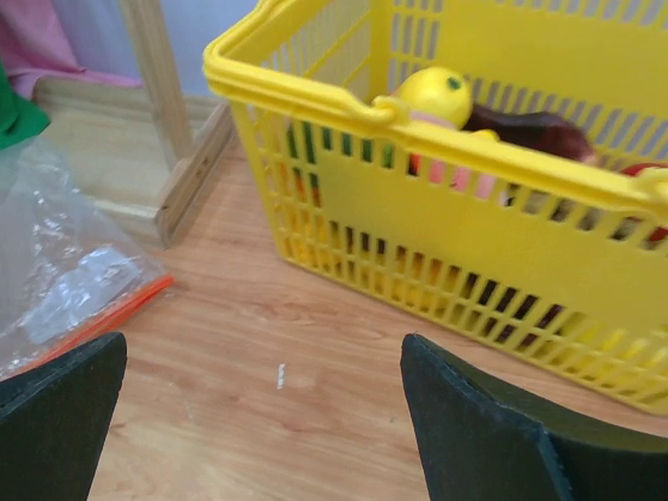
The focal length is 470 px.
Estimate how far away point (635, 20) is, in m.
0.42
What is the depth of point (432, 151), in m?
0.28
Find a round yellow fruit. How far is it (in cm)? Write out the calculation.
Location: (435, 90)
Opposite edges: (407, 80), (472, 106)
Span in the image = sqrt((472 - 407)^2 + (106 - 80)^2) = 70 px
Real span ≈ 7.4 cm
Depth = focal length * real span / span in the image = 470 * 7.4 / 70 = 49.7 cm
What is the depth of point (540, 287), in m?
0.34
